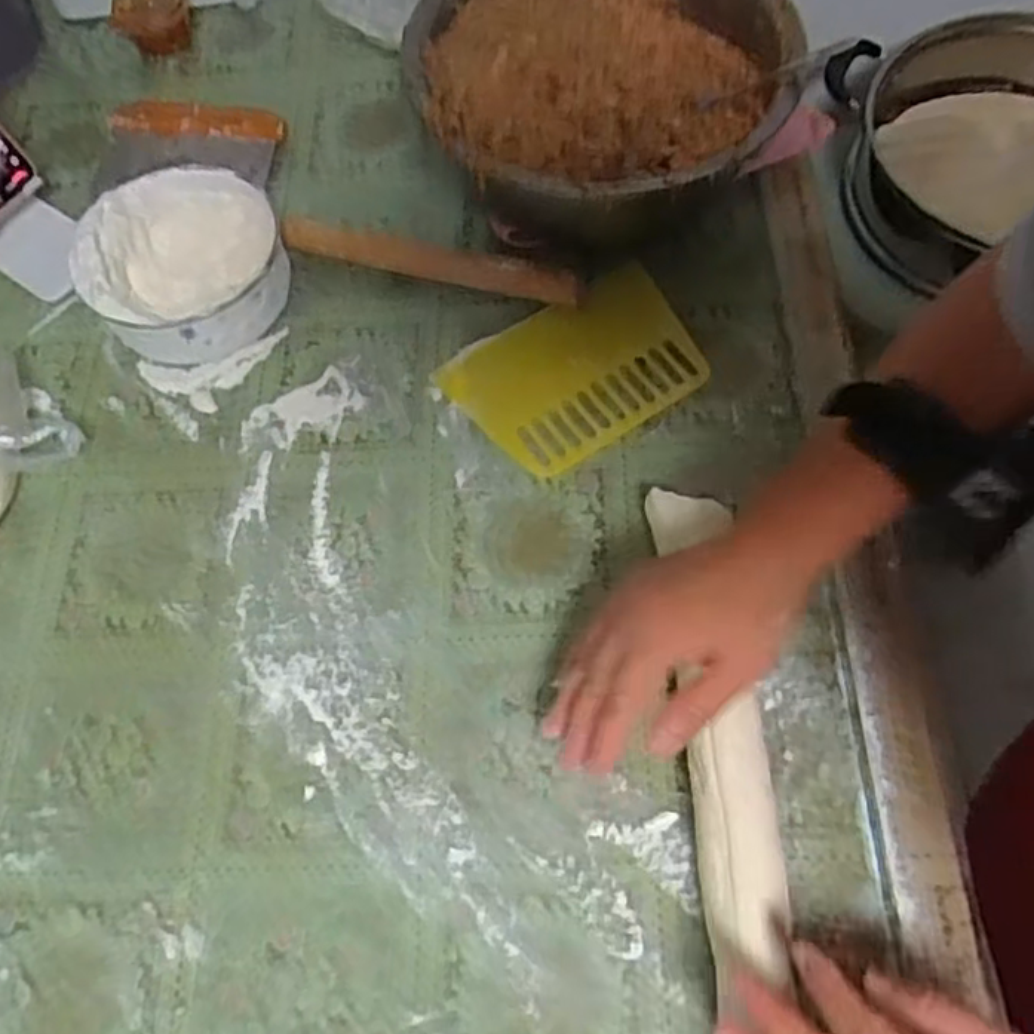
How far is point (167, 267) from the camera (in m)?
0.60
